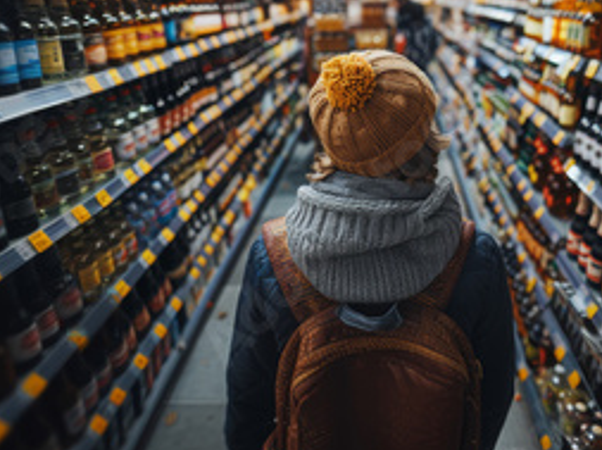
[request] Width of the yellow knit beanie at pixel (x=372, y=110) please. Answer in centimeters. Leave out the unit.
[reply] 18.8
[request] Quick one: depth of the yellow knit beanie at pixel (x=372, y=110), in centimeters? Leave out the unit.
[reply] 98.3
